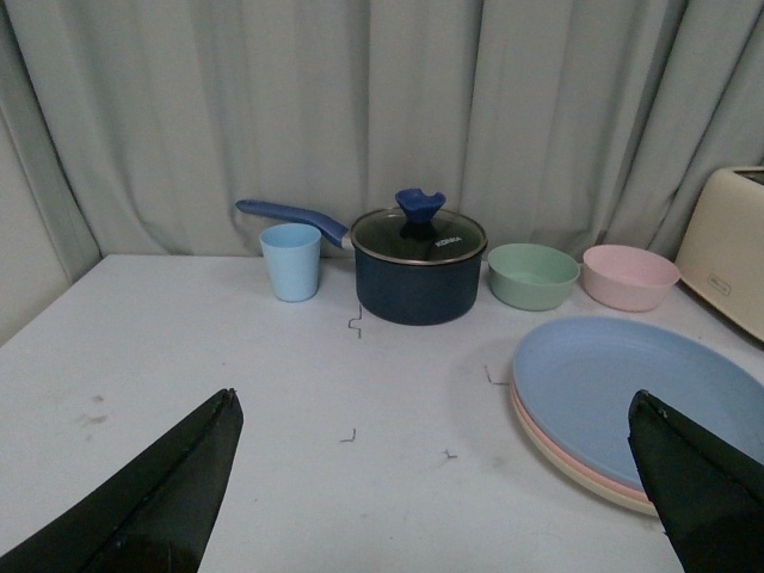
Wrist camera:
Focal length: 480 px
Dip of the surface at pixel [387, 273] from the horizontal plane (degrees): 85
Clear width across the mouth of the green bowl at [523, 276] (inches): 4.4
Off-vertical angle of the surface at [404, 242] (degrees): 84
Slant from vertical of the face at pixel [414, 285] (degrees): 5
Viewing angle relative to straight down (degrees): 60
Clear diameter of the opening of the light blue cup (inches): 2.7
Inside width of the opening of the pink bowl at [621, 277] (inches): 4.3
